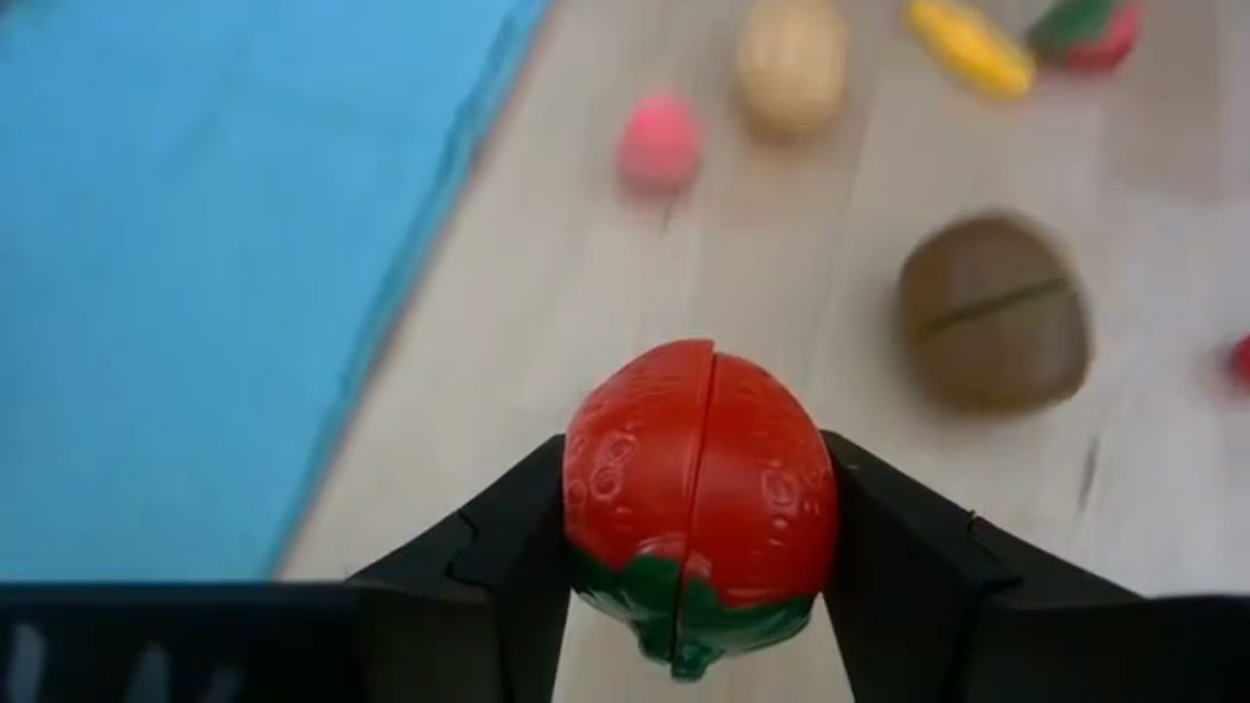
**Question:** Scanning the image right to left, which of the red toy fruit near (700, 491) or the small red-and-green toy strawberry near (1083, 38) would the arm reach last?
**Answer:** The red toy fruit

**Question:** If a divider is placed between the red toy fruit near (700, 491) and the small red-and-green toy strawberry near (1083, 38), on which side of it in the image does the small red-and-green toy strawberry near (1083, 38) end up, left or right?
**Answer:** Right

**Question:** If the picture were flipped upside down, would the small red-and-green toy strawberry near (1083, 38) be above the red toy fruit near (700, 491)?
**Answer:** No

